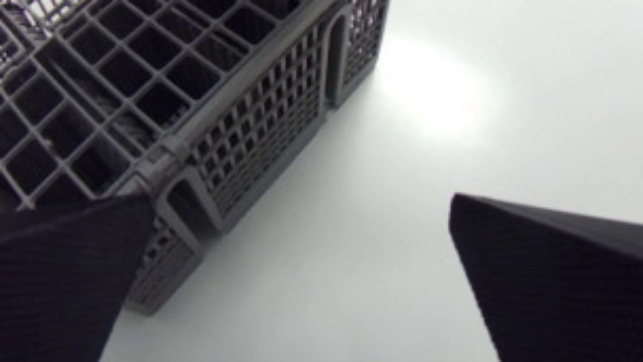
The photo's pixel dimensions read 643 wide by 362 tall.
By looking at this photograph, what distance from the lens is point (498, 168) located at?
0.276 metres

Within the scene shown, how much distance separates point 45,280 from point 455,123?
257 mm

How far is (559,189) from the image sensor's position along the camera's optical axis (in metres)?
0.271

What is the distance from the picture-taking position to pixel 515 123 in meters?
0.288

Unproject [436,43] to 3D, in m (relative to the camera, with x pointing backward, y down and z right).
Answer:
(-0.308, -0.091, 0.079)

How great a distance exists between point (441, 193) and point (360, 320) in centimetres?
8.5

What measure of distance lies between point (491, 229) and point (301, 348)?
164 mm

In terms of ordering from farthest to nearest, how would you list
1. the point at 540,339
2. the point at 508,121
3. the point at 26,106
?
the point at 508,121, the point at 26,106, the point at 540,339

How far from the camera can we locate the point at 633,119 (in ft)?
0.956

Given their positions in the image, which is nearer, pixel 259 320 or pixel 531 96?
pixel 259 320

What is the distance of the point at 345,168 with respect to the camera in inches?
10.77

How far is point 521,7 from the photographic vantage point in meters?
0.325

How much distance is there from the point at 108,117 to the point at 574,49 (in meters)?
0.316

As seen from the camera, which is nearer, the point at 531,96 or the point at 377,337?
the point at 377,337

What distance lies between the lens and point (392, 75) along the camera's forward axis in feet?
0.977

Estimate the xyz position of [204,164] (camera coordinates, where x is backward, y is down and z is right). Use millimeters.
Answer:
(-180, -6, -45)

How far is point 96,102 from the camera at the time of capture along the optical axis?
15.3 cm

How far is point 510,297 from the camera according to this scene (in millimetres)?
91

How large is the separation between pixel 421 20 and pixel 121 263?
27.8cm

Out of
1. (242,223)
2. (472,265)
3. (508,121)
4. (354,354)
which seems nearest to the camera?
(472,265)

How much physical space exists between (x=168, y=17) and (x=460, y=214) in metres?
0.128

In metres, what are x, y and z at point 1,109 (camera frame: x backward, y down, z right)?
(-0.144, -0.021, -0.115)
